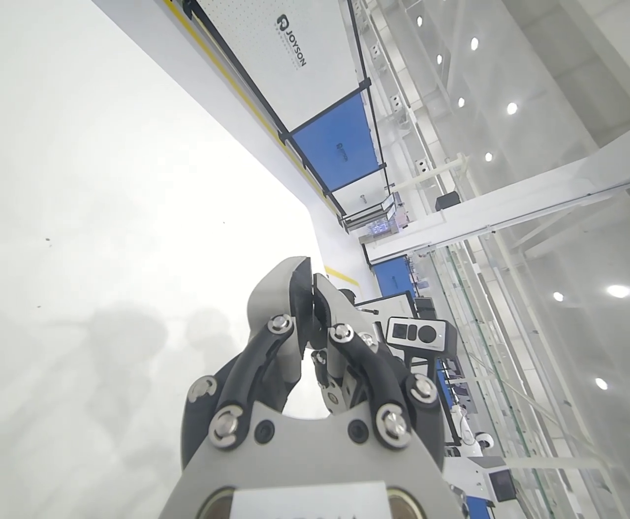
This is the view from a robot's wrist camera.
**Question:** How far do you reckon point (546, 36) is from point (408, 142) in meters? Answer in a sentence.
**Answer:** It comes to 1.77 m.

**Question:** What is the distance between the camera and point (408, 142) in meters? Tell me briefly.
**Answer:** Roughly 3.93 m.

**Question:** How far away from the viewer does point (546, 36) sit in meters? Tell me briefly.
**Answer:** Close to 2.32 m.

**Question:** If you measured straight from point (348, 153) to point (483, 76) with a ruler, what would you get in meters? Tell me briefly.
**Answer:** roughly 2.49 m

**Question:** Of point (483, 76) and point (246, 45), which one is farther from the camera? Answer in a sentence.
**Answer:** Point (483, 76) is the more distant one.

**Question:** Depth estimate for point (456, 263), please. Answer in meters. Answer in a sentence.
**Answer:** It's 4.32 m away.

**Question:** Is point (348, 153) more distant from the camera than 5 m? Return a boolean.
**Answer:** false

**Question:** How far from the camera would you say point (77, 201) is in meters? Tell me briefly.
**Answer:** About 0.18 m from the camera.

